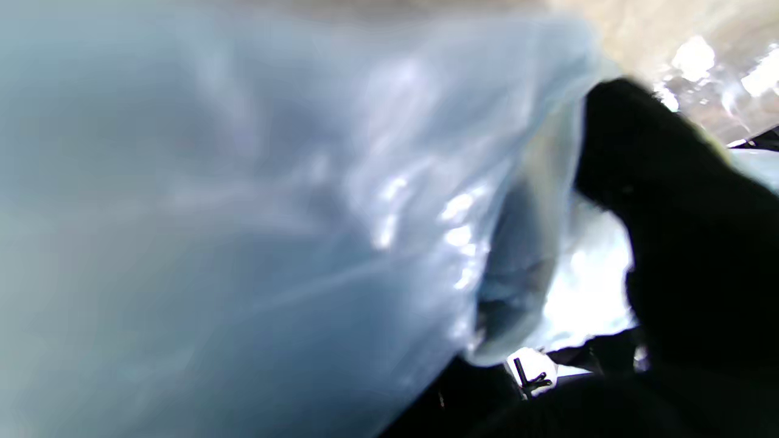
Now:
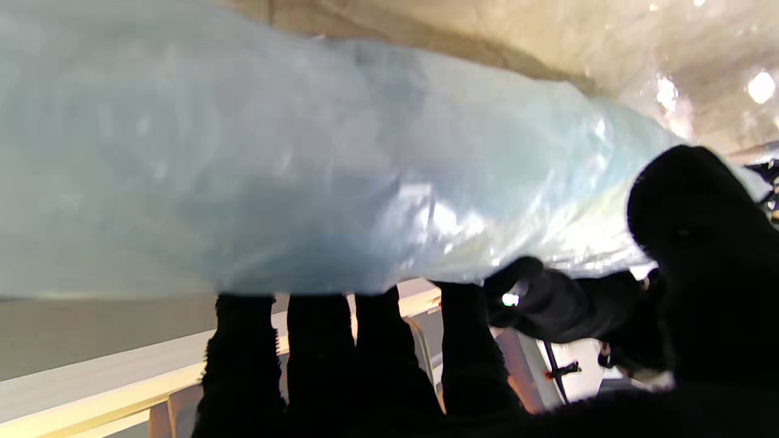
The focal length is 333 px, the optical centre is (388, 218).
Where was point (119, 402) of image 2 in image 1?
out of view
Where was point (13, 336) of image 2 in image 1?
out of view
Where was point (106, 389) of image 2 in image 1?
out of view
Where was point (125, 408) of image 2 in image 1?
out of view
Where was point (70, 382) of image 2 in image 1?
out of view
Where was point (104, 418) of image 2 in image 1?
out of view
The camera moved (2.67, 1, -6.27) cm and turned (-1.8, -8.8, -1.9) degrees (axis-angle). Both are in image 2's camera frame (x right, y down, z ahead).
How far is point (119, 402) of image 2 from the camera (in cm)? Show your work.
Same point in image 1: out of view, so can't triangulate
Depth by eye ≈ 30.6 cm
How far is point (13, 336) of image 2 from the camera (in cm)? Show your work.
Same point in image 1: out of view, so can't triangulate
Depth by eye ≈ 27.6 cm
